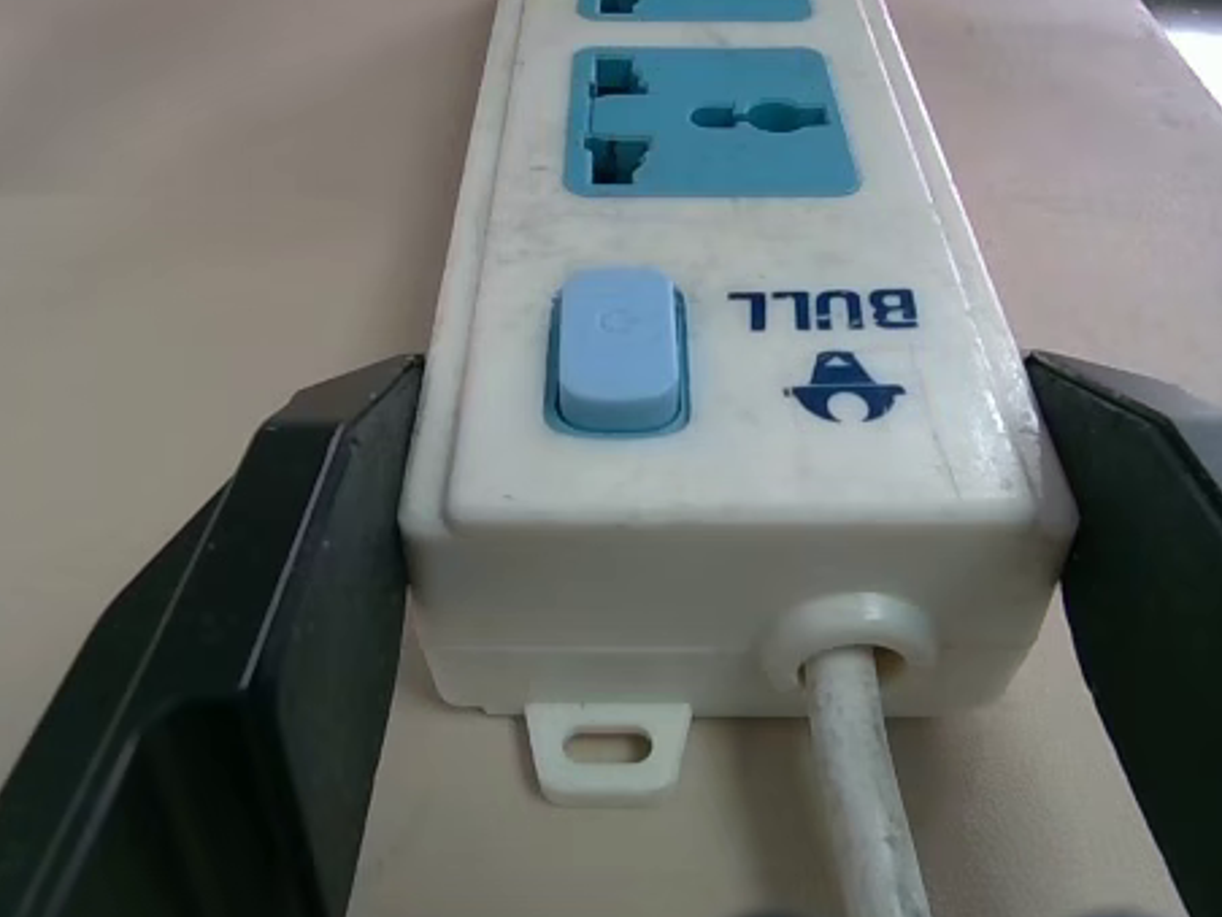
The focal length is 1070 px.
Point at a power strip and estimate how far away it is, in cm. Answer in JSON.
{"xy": [715, 252], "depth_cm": 11.1}
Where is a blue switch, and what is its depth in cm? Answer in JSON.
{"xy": [617, 350], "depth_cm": 9.6}
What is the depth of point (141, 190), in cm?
17.2
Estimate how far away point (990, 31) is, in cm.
22.7
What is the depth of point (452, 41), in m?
0.21
